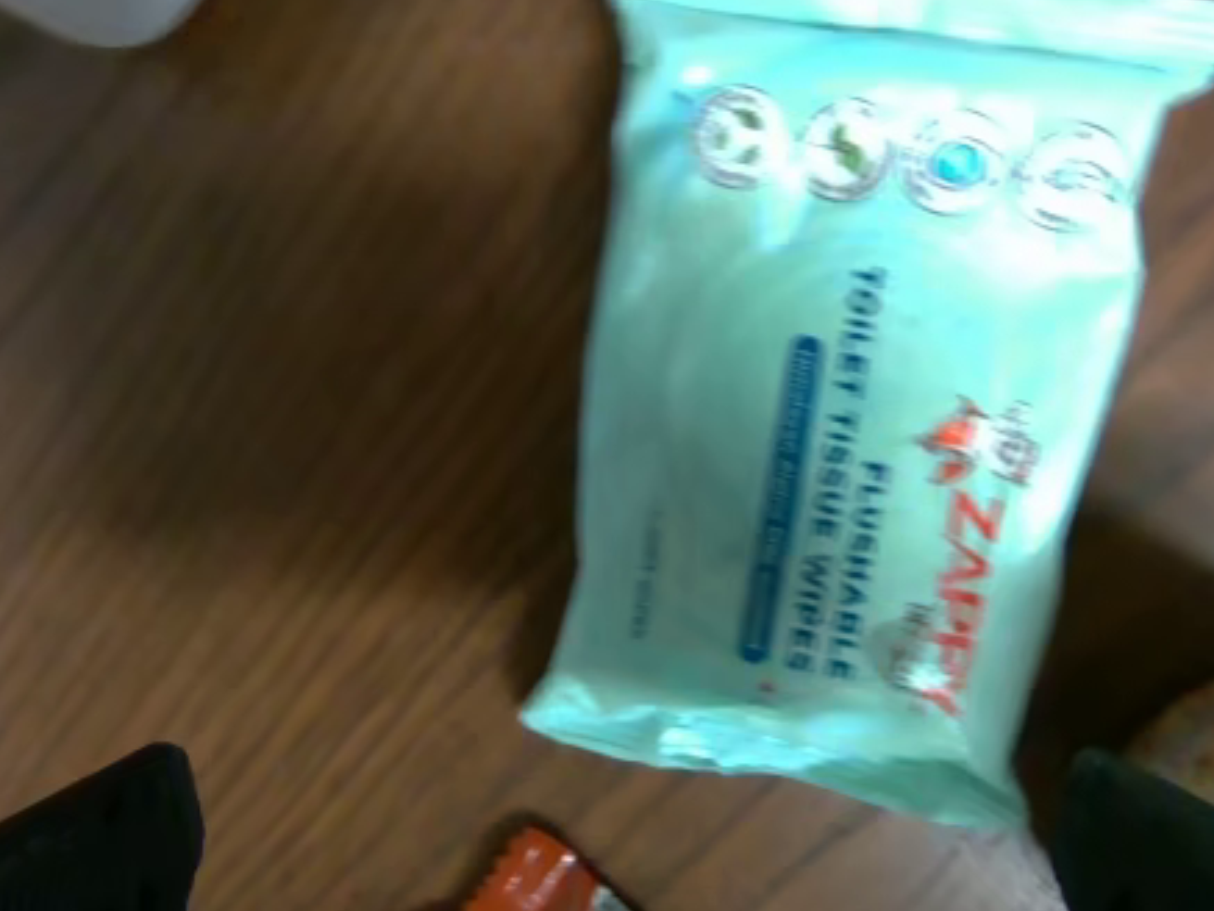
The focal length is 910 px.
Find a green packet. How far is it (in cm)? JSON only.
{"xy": [893, 129], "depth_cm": 12.2}
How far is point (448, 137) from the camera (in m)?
0.153
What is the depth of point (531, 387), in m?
0.157
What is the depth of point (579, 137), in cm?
15.1
